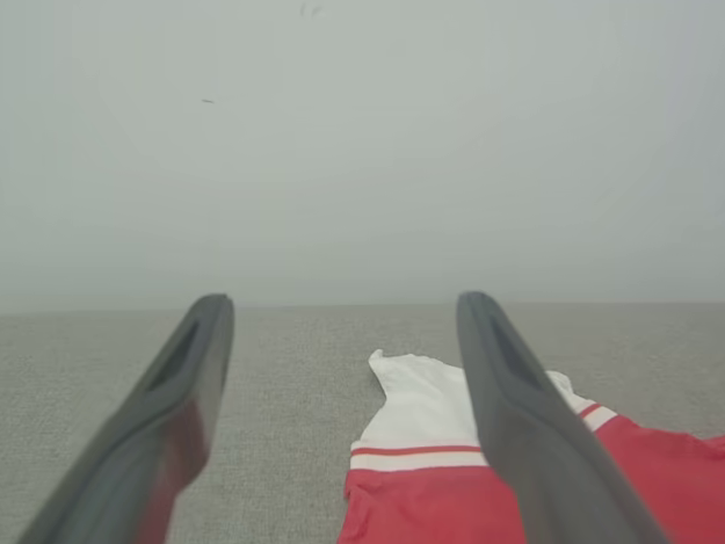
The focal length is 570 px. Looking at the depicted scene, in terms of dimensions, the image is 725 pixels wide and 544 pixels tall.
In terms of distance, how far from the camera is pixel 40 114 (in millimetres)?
587

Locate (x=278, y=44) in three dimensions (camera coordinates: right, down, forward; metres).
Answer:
(-0.084, -0.230, 0.575)

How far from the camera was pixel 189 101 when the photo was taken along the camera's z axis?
0.59 metres

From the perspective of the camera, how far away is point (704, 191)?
2.221 ft

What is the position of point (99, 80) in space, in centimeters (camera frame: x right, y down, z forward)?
(-26.8, -19.5, 57.8)

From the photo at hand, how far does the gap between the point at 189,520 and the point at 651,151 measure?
617 mm

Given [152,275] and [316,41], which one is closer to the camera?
[316,41]

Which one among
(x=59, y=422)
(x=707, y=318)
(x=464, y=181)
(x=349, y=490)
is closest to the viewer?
(x=349, y=490)

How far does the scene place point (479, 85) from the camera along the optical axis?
0.60 metres

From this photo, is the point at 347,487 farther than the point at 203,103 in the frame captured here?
No

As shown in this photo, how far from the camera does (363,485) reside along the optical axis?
11.77 inches

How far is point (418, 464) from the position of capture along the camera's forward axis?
0.31 meters

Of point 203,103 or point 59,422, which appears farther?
point 203,103

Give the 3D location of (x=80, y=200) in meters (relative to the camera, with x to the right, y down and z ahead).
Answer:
(-0.311, -0.079, 0.627)

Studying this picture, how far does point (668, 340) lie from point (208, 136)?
1.585 ft

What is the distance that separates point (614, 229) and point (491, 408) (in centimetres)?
67.3

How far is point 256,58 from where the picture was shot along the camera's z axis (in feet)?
1.90

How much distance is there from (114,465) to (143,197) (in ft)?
1.99

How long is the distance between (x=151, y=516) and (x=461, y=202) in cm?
61.2

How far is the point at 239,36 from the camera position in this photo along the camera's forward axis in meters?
0.57

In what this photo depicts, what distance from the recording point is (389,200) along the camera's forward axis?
25.54 inches

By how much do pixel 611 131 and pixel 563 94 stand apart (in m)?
0.07

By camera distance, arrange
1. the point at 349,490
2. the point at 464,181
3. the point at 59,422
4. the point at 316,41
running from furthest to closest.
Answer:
the point at 464,181
the point at 316,41
the point at 59,422
the point at 349,490
